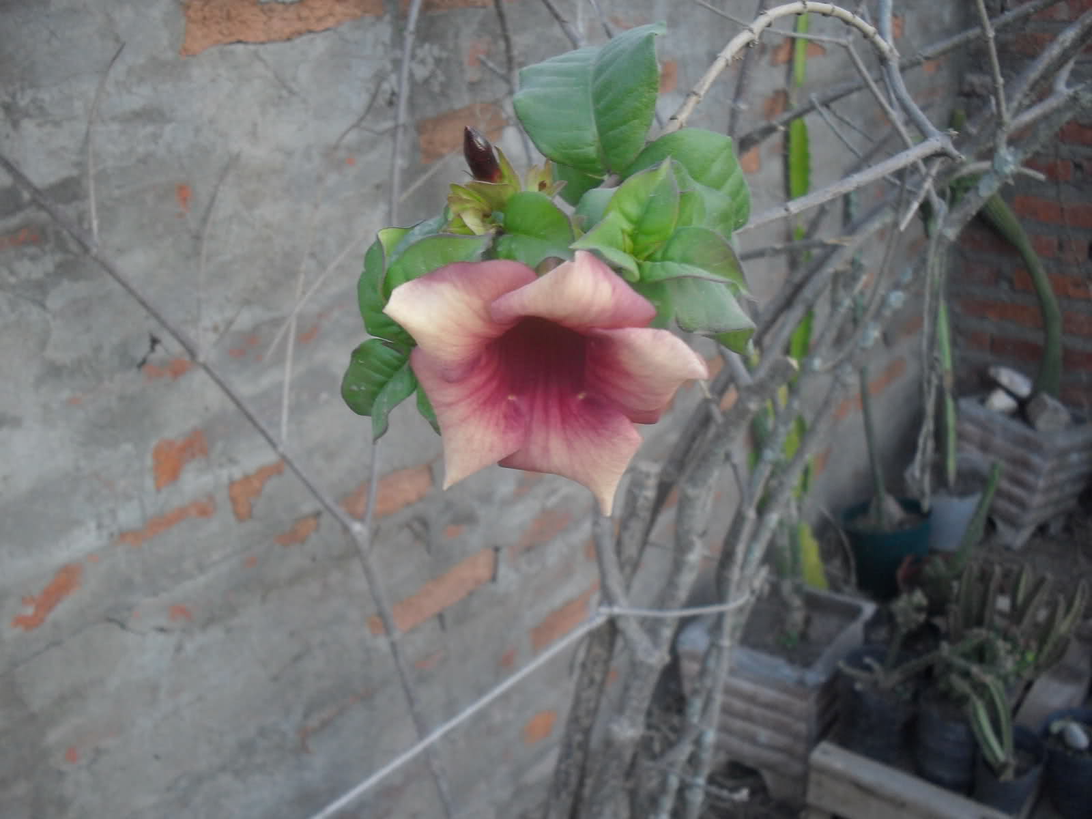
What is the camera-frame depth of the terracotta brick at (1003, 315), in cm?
251.1
